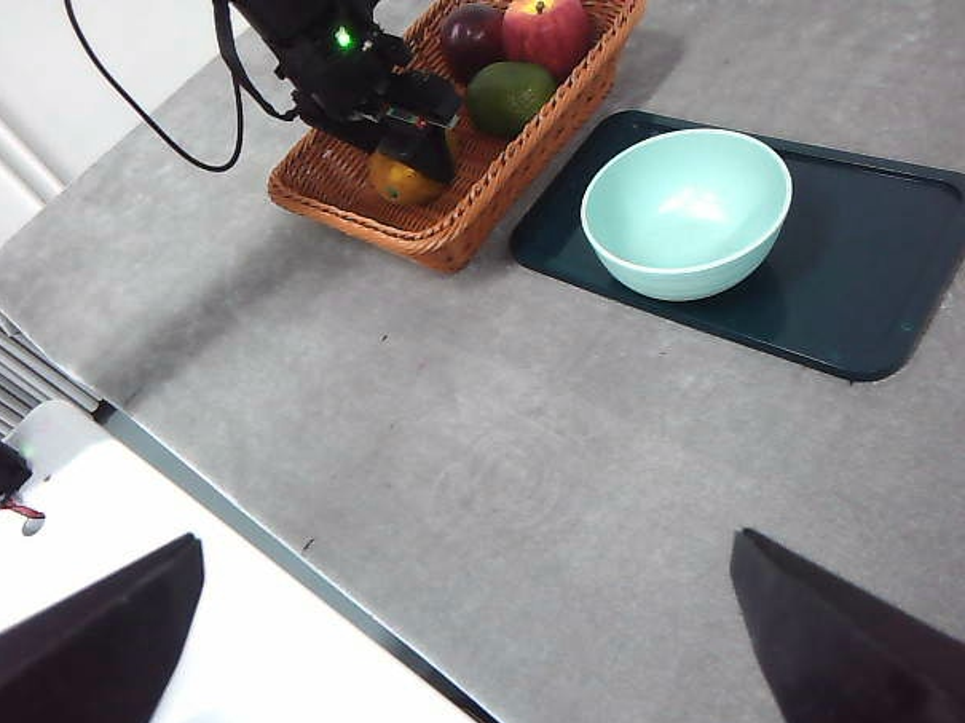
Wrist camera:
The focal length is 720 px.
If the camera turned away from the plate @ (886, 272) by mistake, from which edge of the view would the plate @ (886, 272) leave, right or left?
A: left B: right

B

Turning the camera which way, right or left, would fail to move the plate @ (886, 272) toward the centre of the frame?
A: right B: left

B

